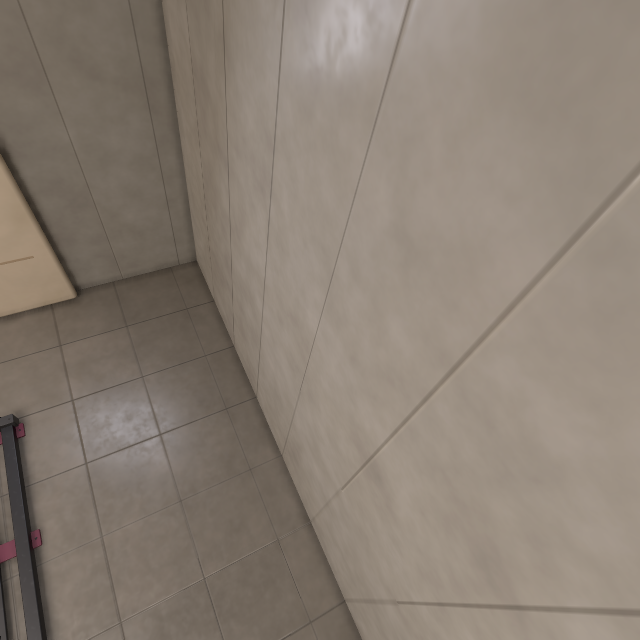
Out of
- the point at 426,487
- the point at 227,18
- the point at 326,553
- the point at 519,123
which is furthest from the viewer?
the point at 326,553

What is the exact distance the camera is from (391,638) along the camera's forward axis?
121.4 cm

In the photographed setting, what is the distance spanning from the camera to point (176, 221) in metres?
2.102

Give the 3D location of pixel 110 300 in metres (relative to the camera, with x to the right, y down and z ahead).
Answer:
(-1.079, -0.100, 2.169)

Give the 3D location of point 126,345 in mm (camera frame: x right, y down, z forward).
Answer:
(-941, 124, 2048)

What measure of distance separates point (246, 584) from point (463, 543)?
1224mm

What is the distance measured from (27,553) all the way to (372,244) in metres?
1.711

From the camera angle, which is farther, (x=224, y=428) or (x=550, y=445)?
(x=224, y=428)

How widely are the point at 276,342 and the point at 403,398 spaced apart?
70.7 centimetres

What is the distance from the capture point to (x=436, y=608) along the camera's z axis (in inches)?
33.88

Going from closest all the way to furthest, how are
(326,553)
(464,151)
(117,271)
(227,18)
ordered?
(464,151), (227,18), (326,553), (117,271)

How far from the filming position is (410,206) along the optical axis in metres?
0.544

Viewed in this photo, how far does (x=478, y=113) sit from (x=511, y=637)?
28.91 inches

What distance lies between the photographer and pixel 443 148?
0.463 m

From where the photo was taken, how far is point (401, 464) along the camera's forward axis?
0.802 m

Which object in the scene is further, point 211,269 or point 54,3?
point 211,269

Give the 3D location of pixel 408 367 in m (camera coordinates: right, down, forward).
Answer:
(0.141, 0.076, 0.670)

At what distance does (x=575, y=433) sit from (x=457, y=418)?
18.5cm

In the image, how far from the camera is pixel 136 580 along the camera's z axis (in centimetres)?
155.0

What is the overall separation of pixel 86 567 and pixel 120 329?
102.6 centimetres

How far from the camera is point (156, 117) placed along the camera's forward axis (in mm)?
1642

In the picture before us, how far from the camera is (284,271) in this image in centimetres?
107.4

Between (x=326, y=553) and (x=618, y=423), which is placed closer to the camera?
(x=618, y=423)
